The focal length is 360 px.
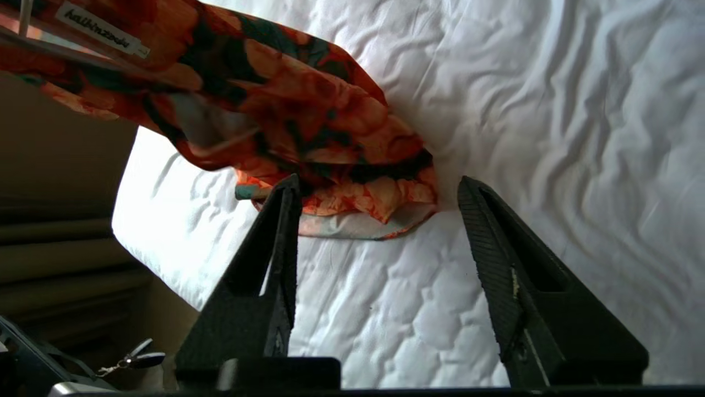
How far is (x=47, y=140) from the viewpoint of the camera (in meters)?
1.26

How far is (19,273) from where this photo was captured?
1175 millimetres

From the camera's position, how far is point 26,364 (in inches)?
20.91

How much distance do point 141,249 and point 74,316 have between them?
3.292ft

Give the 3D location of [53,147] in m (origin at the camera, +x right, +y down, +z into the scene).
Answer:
(-1.089, -0.195, 1.278)

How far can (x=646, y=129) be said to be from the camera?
0.43m

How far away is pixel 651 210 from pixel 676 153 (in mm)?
74

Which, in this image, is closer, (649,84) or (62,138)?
(649,84)

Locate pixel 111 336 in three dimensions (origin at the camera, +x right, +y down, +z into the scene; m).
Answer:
(-1.115, 0.622, 1.627)

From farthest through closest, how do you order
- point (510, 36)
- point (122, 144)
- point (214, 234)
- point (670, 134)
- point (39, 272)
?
point (122, 144) → point (39, 272) → point (214, 234) → point (510, 36) → point (670, 134)

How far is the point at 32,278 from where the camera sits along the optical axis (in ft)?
4.01

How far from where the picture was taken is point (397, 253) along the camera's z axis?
1.814ft

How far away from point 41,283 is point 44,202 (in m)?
0.29

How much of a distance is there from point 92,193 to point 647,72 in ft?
5.74

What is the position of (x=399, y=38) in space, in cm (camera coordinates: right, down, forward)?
(7.4, -25.9, 56.5)

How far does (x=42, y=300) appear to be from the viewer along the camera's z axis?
1.25m

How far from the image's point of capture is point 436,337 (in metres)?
0.53

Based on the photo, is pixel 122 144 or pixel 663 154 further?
pixel 122 144

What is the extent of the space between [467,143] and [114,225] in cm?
80.5

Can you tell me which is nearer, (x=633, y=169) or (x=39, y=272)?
(x=633, y=169)

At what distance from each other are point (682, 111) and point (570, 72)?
13.3 cm

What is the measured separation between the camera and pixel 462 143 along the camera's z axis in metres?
0.52

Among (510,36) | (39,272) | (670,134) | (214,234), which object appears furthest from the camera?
(39,272)
